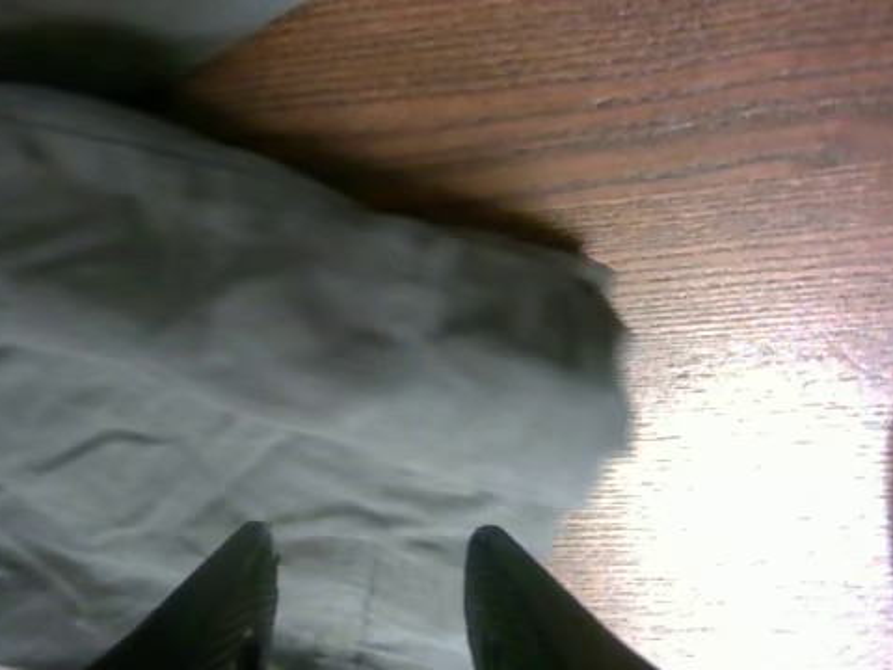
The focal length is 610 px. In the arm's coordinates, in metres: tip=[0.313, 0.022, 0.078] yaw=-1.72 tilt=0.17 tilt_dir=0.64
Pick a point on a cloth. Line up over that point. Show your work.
Cloth: pixel (153, 335)
Where the gripper would land: (401, 382)
Gap right in the image ≈ -0.068 m
Gap up in the image ≈ 0.012 m
Image right, in the arm's axes = (cos(yaw), sin(yaw)) = (cos(-1.72), sin(-1.72)) = (-0.149, -0.989)
Image up, in the arm's axes = (-sin(yaw), cos(yaw)) = (0.989, -0.149)
Move = gap right × image right + gap up × image up = -0.068 × (-0.149, -0.989) + 0.012 × (0.989, -0.149) = (0.022, 0.065) m
Target = tip + move = (0.313, 0.022) + (0.022, 0.065) = (0.335, 0.087) m
Length of the move = √(0.022² + 0.065²) = 0.069 m
Already lined up (within 0.02 m)? 0.069 ≥ 0.02, so no
